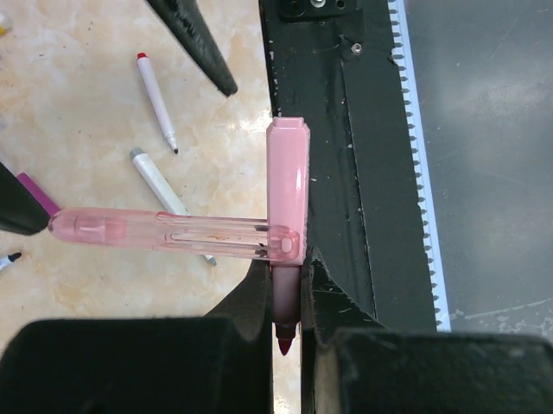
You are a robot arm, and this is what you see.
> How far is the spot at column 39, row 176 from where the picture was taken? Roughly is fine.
30 centimetres
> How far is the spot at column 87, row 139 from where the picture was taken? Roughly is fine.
30 centimetres
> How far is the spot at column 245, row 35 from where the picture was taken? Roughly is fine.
32 centimetres
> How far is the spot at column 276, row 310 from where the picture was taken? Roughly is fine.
9 centimetres
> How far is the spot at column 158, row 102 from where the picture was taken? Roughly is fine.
31 centimetres
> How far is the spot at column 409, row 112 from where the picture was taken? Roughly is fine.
33 centimetres
